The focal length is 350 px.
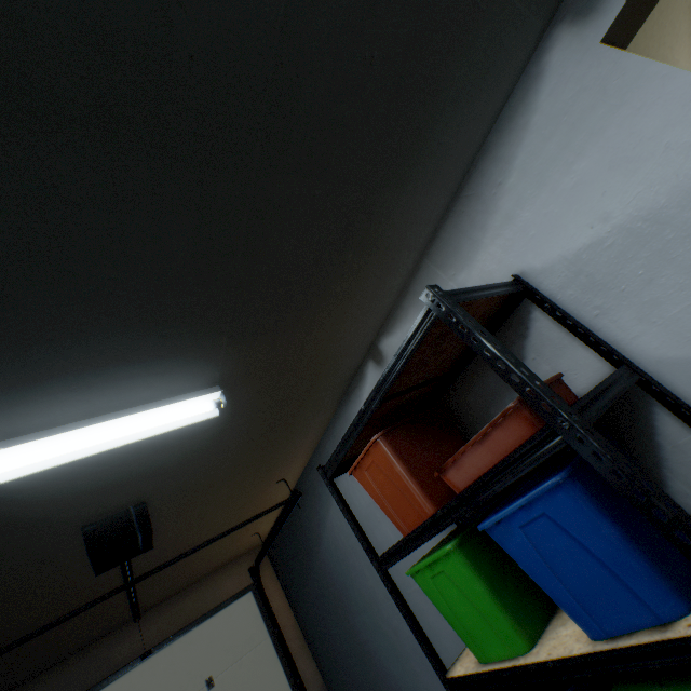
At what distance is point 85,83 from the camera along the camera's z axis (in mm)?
685

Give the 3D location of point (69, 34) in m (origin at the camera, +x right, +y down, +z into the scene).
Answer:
(-0.50, -0.57, 0.63)

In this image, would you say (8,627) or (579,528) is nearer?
(579,528)

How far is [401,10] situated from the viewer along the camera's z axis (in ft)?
2.99

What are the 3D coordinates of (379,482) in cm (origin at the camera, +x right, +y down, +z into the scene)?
(15, 60, 153)

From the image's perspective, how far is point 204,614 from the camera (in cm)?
393

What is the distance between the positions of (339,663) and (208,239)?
431 centimetres

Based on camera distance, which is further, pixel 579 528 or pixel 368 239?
pixel 368 239

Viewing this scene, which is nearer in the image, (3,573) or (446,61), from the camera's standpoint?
(446,61)

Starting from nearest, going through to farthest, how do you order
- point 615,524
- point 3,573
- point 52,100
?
point 52,100, point 615,524, point 3,573

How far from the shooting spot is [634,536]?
2.83 feet

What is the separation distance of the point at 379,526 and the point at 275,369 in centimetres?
154

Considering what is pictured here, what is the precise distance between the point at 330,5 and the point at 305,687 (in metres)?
5.39

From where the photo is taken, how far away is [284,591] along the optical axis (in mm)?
4332

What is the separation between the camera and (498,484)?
101 cm

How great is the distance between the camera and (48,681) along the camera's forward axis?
3.24 meters

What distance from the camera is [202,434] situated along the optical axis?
6.08 feet

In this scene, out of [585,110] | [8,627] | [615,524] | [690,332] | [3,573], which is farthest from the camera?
[8,627]

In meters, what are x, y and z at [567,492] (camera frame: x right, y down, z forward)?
(0.58, 0.38, 0.90)

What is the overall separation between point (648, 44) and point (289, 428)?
313 cm

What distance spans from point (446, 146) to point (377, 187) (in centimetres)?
33

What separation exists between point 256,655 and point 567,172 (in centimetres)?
514

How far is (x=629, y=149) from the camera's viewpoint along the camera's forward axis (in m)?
1.11
